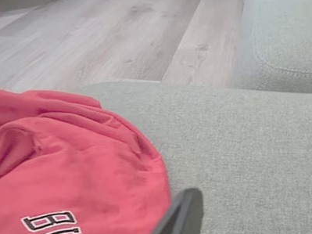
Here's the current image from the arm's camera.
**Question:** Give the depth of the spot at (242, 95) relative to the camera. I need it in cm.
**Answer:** Roughly 44.6 centimetres

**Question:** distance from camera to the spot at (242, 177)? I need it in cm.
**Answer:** Roughly 29.5 centimetres

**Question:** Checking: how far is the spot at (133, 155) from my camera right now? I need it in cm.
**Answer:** Roughly 29.8 centimetres

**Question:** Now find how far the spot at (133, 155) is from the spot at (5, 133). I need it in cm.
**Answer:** Roughly 8.2 centimetres

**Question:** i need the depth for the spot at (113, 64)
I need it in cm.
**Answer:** Roughly 152.1 centimetres

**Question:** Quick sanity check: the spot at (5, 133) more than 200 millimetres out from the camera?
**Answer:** Yes

